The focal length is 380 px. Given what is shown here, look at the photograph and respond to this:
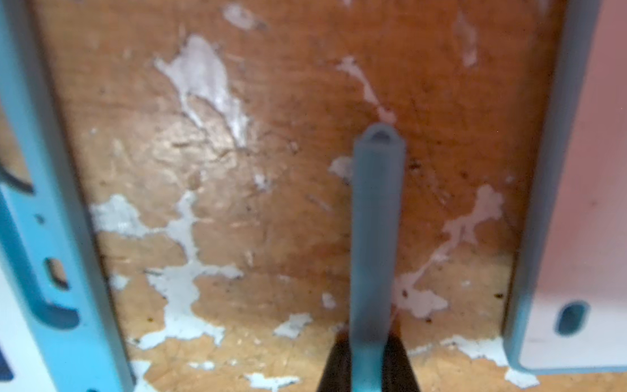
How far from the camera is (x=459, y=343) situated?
92mm

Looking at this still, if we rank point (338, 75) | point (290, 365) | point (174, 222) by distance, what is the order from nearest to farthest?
1. point (338, 75)
2. point (174, 222)
3. point (290, 365)

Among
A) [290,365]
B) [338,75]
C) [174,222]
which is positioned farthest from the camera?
[290,365]

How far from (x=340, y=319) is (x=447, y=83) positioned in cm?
5.7

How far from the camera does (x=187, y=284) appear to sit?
91 mm

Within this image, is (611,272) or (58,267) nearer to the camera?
(611,272)

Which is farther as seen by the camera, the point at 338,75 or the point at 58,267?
the point at 58,267

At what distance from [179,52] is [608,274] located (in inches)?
3.42

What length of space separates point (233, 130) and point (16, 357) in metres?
0.08

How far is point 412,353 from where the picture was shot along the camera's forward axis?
96 millimetres

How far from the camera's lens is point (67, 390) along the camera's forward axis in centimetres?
10.9

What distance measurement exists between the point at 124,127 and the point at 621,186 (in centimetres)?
8.7

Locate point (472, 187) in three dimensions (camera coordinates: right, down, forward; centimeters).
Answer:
(2.9, -0.2, 6.7)

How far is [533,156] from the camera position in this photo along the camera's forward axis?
0.06 meters

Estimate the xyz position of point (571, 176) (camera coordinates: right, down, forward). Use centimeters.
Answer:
(4.4, -0.3, 5.9)

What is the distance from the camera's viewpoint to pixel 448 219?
0.07m

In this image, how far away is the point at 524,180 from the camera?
64 mm

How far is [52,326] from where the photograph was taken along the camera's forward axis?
96mm

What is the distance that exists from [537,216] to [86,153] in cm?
8.2

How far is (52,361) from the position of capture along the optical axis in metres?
0.10

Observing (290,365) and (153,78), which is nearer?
(153,78)

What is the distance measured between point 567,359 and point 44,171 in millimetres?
110

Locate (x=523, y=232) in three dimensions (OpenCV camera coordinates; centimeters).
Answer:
(4.1, 0.7, 7.0)
